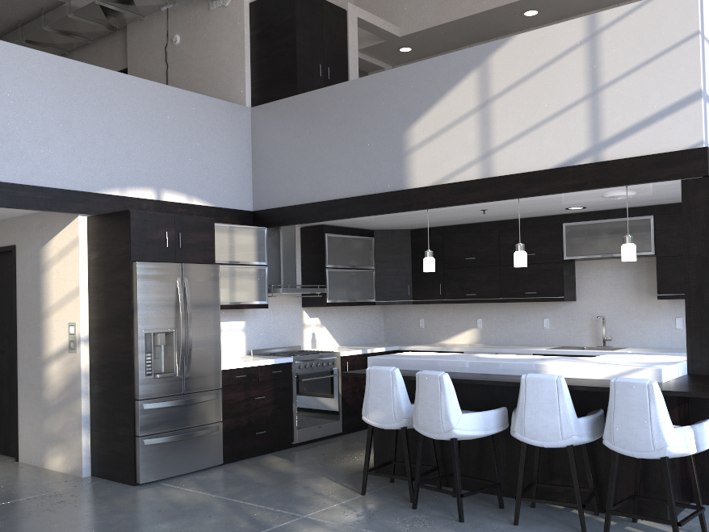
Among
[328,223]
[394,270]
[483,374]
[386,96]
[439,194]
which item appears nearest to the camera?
[483,374]

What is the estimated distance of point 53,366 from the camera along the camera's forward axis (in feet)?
20.3

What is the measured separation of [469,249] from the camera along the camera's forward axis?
8206 millimetres

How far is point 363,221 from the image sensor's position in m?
7.79

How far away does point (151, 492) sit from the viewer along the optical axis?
5.37 meters

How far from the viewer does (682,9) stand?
4.99 m

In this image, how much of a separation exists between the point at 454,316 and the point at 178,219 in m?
3.91

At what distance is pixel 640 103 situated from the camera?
5.14 meters

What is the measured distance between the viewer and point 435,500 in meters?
5.02

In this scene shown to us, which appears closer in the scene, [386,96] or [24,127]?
[24,127]

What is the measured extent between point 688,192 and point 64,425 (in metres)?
5.24

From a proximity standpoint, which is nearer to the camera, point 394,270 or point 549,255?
point 549,255

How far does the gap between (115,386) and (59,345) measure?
786mm

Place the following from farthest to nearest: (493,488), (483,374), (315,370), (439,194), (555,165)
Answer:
(315,370) → (439,194) → (555,165) → (483,374) → (493,488)

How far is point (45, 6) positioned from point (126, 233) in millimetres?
4873

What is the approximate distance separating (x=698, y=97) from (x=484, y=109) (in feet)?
5.29

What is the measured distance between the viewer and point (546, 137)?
557cm

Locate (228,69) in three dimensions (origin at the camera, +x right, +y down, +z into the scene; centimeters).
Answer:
(-137, -213, 781)

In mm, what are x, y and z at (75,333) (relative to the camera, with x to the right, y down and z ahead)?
(-2348, 571, 5967)

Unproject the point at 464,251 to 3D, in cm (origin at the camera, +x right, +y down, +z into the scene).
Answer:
(126, -16, 825)

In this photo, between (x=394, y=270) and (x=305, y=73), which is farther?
(x=394, y=270)

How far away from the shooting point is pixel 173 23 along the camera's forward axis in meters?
8.42

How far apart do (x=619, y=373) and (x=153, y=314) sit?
11.5ft
